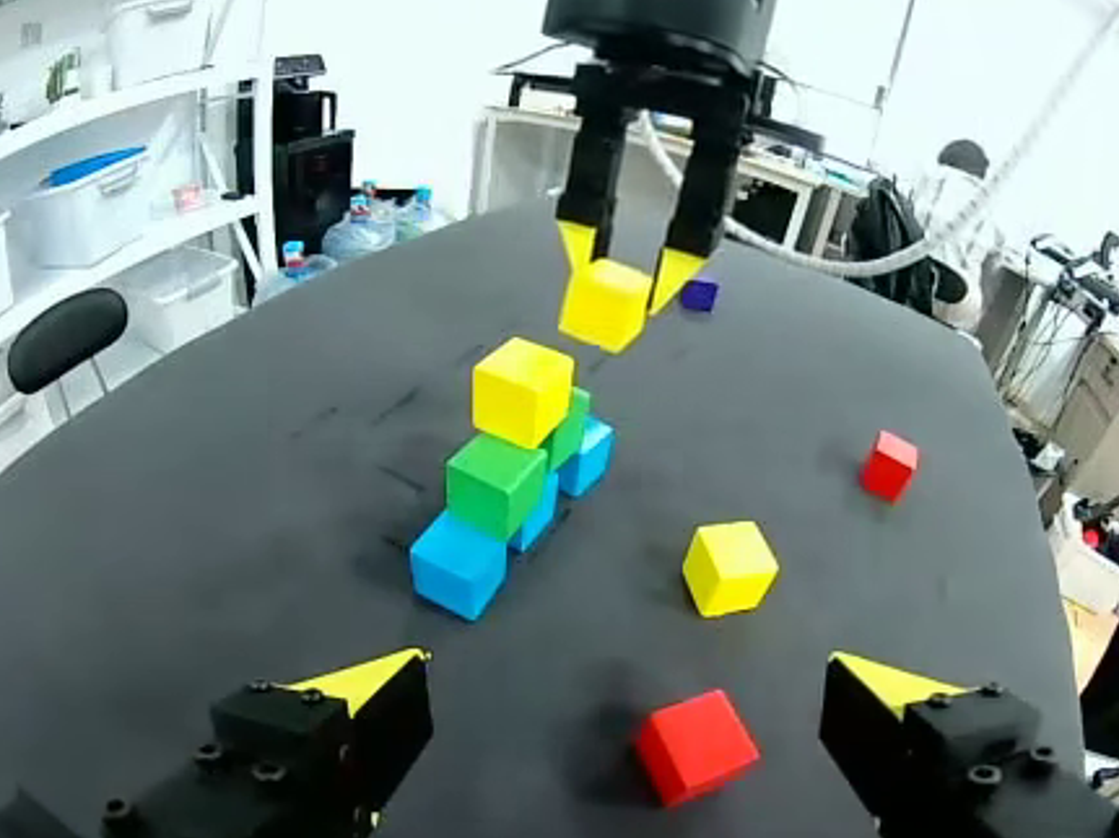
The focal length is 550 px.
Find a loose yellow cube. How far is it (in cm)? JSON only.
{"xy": [728, 566], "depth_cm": 23.2}
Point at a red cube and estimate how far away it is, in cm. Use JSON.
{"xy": [697, 740], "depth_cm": 16.8}
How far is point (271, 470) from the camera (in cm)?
25.7
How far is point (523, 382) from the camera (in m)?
0.204
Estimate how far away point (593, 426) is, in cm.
29.0
